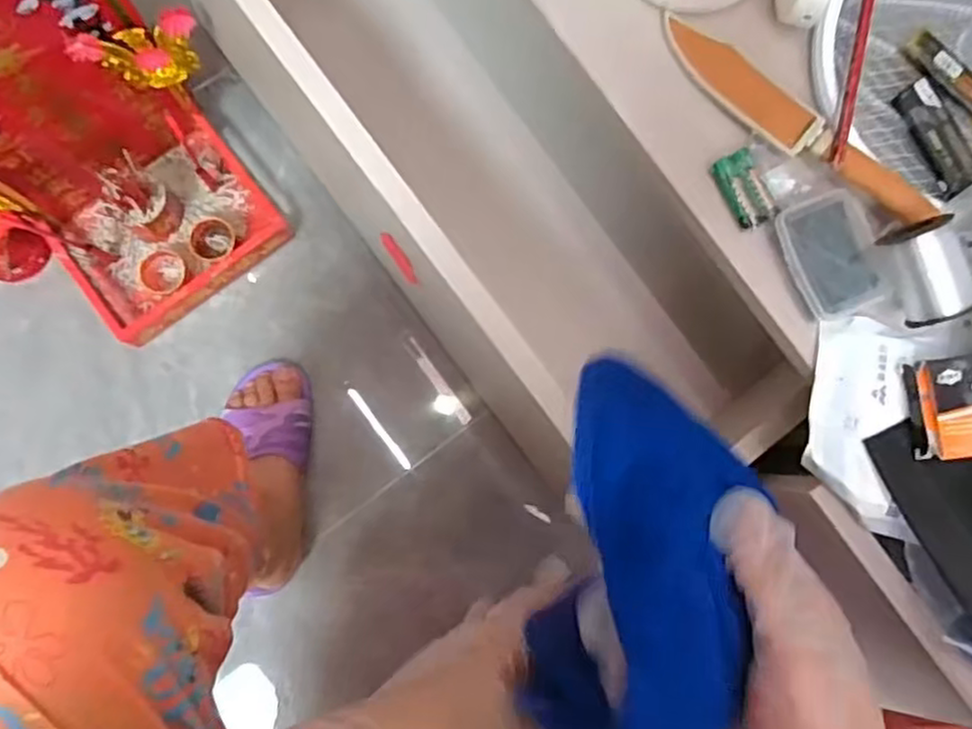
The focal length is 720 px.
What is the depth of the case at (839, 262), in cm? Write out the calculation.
Edge pixels: (811, 191), (852, 315)
Real size ≈ 8.2 cm
Size in pixels = √((852 − 811)² + (315 − 191)²) = 131 px
Depth = focal length × real size / size in pixels = 720 × 8.2 / 131 = 45.1 cm
